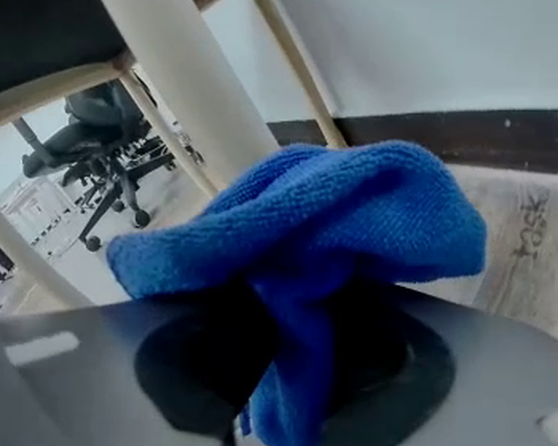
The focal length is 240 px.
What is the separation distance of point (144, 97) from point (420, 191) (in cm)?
51.7

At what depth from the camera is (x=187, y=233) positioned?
0.239ft

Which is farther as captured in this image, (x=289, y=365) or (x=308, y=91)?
(x=308, y=91)

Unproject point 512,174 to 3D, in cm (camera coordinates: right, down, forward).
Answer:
(27.7, -4.1, 20.9)

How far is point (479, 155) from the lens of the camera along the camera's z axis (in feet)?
0.77

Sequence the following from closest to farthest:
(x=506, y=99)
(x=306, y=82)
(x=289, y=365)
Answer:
(x=289, y=365) < (x=506, y=99) < (x=306, y=82)

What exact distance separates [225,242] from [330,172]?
1.50 inches

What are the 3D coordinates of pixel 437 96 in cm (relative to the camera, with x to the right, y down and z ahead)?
(19.1, -14.4, 22.4)

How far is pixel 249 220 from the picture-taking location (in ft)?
0.24

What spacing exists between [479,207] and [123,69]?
0.61 m

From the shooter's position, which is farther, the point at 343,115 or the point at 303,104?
the point at 303,104

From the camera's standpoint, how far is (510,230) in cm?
18.4

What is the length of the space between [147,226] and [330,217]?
0.87m

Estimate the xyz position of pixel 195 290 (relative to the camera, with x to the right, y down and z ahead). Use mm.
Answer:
(-26, 22, 77)

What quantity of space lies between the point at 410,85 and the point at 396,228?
27.1 centimetres

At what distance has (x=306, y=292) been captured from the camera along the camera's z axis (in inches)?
3.43

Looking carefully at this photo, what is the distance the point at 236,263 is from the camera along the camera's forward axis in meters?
0.08

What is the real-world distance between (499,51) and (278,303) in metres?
0.28

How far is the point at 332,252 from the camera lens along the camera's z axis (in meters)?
0.08

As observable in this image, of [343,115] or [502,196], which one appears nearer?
[502,196]

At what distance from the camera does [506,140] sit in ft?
0.63

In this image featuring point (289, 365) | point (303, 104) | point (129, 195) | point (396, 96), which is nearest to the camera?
point (289, 365)

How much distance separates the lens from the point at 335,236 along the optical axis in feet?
0.25
